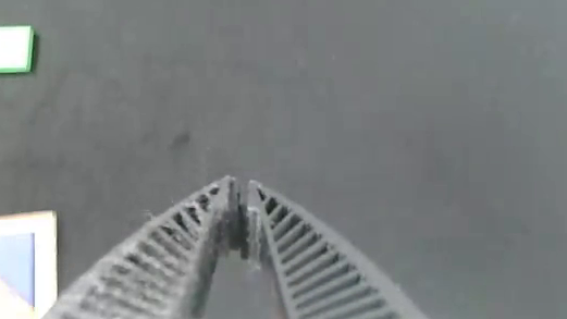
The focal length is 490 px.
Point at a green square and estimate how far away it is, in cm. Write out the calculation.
Location: (7, 49)
Endpoints: (6, 26), (6, 74)
Apparent span = 74 - 26 = 48 px
Real span ≈ 3.7 cm
Depth = focal length * real span / apparent span = 490 * 3.7 / 48 = 37.8 cm
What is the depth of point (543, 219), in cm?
36.7
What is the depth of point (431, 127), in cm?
38.0
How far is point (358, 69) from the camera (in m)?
0.389
